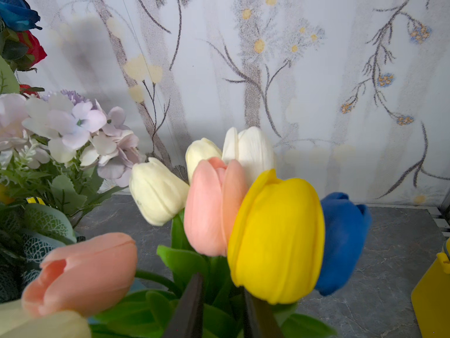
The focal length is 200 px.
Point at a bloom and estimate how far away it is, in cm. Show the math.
Pixel: (158, 189)
Edges: (133, 166), (177, 213)
Apparent span = sqrt((177 - 133)^2 + (213 - 166)^2) = 64 px
Real span ≈ 4.1 cm
Depth = focal length * real span / apparent span = 200 * 4.1 / 64 = 12.8 cm
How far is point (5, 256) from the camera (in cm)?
16.0
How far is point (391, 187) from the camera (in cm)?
44.0
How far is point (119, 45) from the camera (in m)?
0.400
